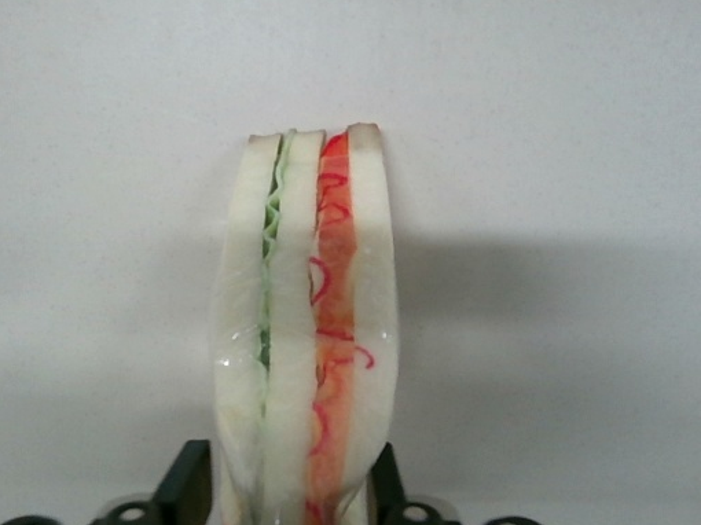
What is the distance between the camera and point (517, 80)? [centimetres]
19.0
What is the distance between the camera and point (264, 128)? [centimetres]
19.1
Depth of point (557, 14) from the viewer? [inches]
7.3
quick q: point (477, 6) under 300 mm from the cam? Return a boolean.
True
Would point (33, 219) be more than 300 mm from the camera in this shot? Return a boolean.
False
